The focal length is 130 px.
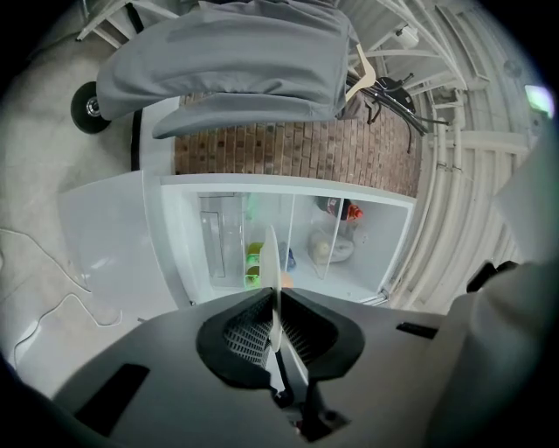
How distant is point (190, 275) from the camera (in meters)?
0.332

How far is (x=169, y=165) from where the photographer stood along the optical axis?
64.3cm

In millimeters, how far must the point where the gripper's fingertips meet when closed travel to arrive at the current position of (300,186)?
232

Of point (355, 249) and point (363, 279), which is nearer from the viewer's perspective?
point (363, 279)

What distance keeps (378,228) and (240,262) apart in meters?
0.604

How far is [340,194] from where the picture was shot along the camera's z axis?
12.43 inches

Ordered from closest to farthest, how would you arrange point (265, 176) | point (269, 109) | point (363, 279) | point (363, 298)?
1. point (265, 176)
2. point (269, 109)
3. point (363, 298)
4. point (363, 279)

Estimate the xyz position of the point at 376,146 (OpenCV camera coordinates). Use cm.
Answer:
(79.3, -59.8, 81.8)

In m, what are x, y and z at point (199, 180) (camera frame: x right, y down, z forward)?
(-0.172, -0.091, 0.261)

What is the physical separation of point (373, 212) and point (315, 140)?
0.581m

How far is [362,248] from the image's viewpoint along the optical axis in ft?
1.952

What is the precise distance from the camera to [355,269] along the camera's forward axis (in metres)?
0.634

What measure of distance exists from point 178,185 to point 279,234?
1.996ft

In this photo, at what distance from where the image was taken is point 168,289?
10.13 inches

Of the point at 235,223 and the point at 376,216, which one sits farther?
the point at 376,216

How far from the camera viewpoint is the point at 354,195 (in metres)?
0.320

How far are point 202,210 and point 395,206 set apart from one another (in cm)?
71.0

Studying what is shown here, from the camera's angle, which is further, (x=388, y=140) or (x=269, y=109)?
(x=388, y=140)

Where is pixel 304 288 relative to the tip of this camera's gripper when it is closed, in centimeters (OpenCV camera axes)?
(11.2, 24.3, 43.1)

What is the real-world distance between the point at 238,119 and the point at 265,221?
0.528 m

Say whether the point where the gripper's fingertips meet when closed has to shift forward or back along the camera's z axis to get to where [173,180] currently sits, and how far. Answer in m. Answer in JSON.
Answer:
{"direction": "forward", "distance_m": 0.140}

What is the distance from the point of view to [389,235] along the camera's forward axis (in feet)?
1.483

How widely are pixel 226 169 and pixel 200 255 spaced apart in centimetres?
57.5

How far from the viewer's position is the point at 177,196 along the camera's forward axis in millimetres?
266

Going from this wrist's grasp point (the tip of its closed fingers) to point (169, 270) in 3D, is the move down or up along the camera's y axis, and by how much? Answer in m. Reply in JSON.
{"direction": "down", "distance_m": 0.076}

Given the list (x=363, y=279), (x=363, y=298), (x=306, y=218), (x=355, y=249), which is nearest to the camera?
(x=363, y=298)

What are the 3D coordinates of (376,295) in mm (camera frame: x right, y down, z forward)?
(461, 343, 477)
